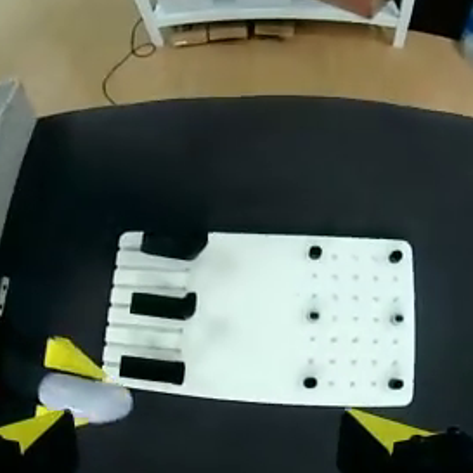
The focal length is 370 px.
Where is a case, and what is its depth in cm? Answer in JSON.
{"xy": [87, 390], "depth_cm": 18.9}
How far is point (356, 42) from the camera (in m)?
1.32
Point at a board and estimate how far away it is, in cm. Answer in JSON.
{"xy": [345, 319], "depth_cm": 31.9}
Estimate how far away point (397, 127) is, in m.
0.36
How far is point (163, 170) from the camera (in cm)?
39.7
